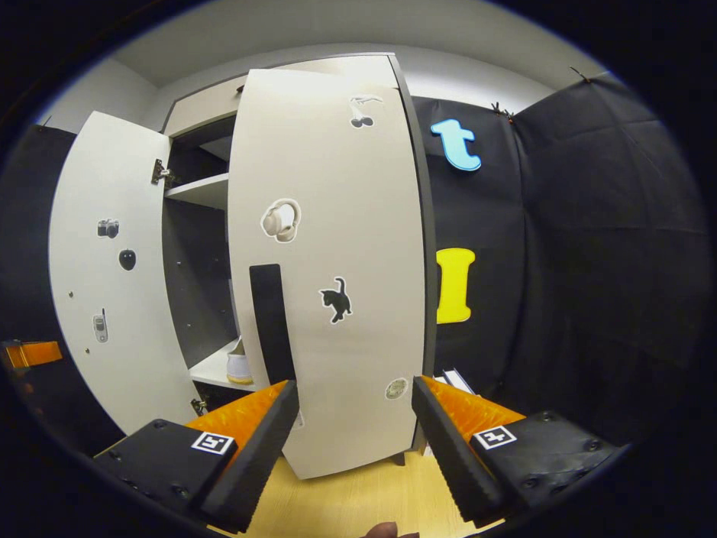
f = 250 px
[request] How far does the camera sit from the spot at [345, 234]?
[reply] ~12.2 inches
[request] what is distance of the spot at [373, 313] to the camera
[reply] ~12.9 inches
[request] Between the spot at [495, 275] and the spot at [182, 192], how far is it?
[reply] ~41.1 inches
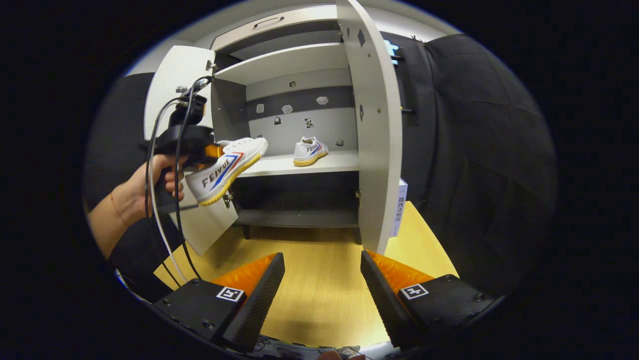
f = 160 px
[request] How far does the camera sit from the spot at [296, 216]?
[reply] ~22.3 inches
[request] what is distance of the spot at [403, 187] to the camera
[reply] ~19.0 inches
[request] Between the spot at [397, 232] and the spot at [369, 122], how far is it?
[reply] ~19.7 inches
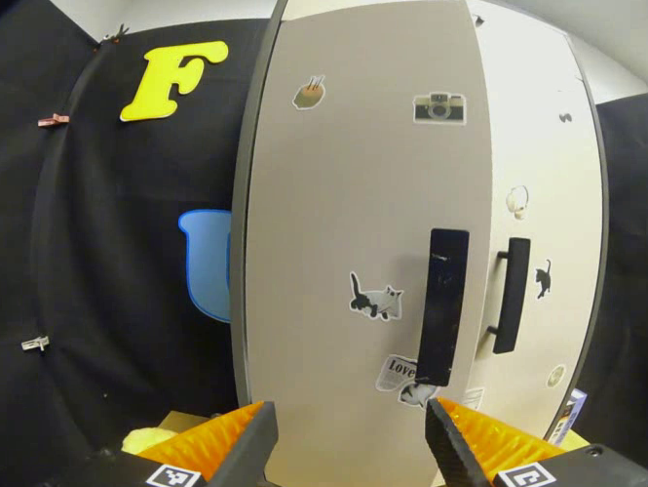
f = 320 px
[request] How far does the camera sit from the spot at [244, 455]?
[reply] ~3.6 inches
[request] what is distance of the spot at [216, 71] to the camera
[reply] ~29.6 inches
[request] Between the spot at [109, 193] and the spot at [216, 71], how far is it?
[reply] ~19.5 inches
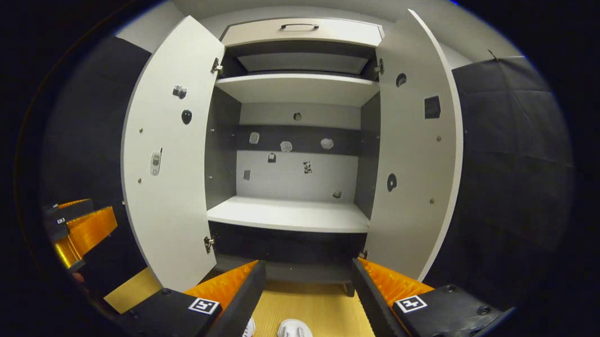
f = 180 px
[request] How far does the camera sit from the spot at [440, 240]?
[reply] ~6.7 inches
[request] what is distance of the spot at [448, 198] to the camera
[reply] ~6.6 inches
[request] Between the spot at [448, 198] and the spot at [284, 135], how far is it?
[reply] ~24.1 inches
